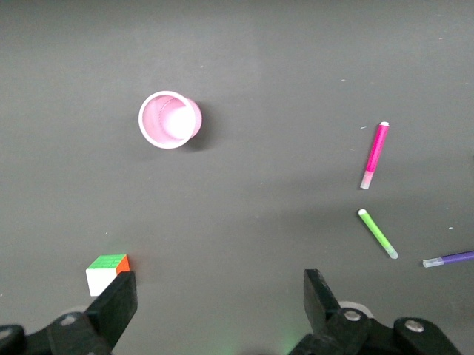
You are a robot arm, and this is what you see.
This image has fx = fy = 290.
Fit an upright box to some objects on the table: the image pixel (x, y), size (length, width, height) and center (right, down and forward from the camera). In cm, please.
pink cup: [167, 119], [9.6, 8.9, 9.0], [-11.0, -10.1, 51.0] cm

